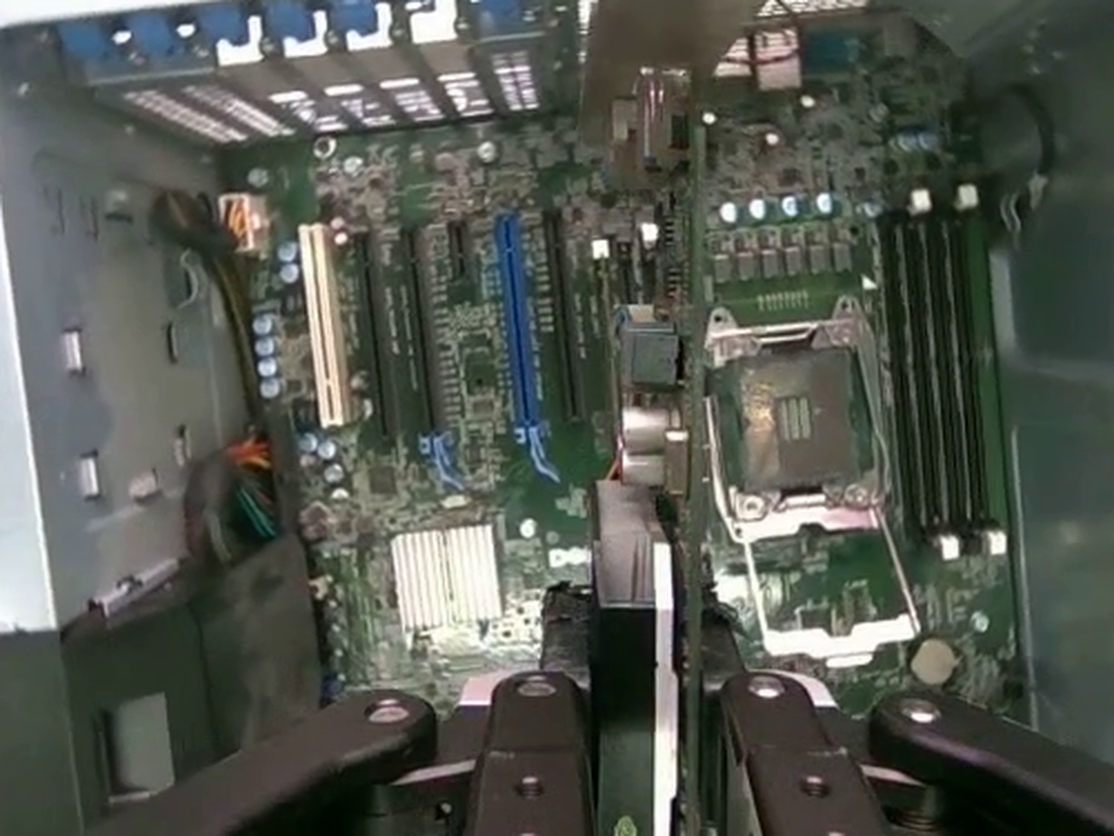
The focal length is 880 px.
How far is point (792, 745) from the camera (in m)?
0.092
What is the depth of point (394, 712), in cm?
9.8
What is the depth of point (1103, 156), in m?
0.284
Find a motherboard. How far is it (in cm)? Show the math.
Position in the image: (463, 285)
Edges: (294, 498), (993, 352)
Size in pixels = sqrt((993 - 294)**2 + (498 - 352)**2) = 714 px
Actual size ~ 31.2 cm
Depth = focal length * actual size / size in pixels = 880 * 31.2 / 714 = 38.5 cm
